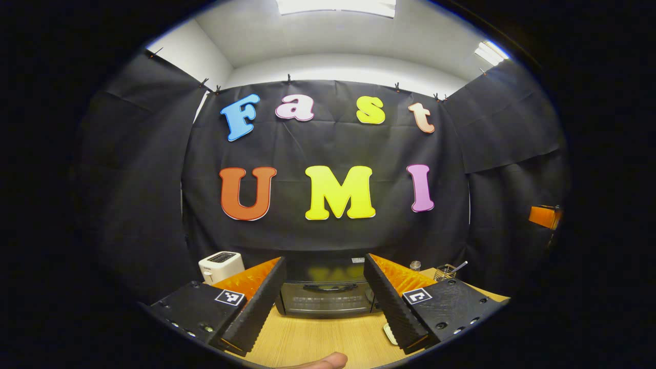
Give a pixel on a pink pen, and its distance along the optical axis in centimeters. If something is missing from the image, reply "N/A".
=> N/A
